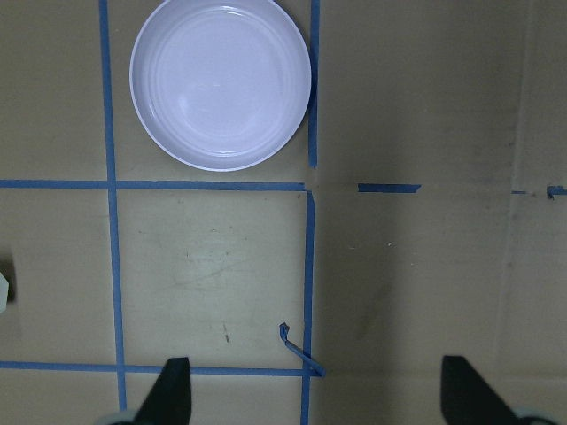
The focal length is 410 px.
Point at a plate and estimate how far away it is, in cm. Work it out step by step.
Pixel: (221, 68)
Endpoints: (130, 85), (310, 85)
Span in the image = 310 - 130 = 180 px
Actual span ≈ 19.9 cm
Distance from the camera = focal length · actual span / span in the image = 410 · 19.9 / 180 = 45.3 cm
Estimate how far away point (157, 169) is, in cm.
49.0
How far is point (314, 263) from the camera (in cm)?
50.5
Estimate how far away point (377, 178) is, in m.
0.487
